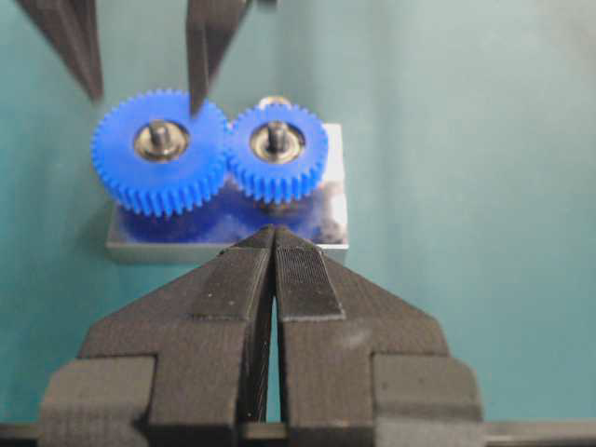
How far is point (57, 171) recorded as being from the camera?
16.52 inches

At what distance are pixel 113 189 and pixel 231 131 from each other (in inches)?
3.04

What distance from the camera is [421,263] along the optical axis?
15.07 inches

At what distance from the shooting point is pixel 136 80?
0.470 m

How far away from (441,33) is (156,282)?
0.320 m

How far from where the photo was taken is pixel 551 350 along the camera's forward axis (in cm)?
35.2

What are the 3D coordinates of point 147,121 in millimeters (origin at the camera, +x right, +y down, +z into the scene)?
(-84, -59, 358)

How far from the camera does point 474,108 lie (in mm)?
457

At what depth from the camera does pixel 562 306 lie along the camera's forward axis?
0.367m

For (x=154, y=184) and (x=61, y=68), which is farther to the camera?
(x=61, y=68)

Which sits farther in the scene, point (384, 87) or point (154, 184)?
point (384, 87)

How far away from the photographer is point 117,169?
13.31 inches

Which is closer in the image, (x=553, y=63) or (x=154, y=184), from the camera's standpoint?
(x=154, y=184)

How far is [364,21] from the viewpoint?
51.1 cm

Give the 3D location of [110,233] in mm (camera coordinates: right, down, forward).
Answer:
(-111, 8, 371)

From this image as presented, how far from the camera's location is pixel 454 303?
368 millimetres

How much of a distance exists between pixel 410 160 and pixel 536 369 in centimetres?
16.5

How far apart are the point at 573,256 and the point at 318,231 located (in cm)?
16.9

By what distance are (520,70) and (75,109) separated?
13.95 inches

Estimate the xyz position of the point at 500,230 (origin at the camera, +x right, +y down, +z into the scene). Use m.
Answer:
(0.143, 0.007, 0.397)

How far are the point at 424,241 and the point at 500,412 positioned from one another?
0.377 feet
